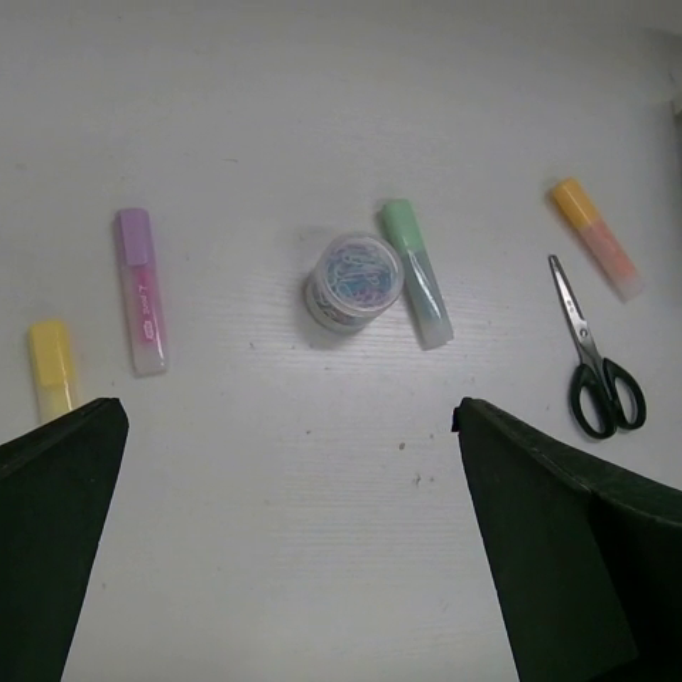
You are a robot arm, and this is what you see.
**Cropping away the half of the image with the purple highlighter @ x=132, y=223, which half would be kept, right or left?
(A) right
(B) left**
A

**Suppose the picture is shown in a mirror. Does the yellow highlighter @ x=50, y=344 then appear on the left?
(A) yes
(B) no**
B

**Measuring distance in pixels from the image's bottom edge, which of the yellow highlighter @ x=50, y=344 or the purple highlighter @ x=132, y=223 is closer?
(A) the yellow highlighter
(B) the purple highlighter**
A

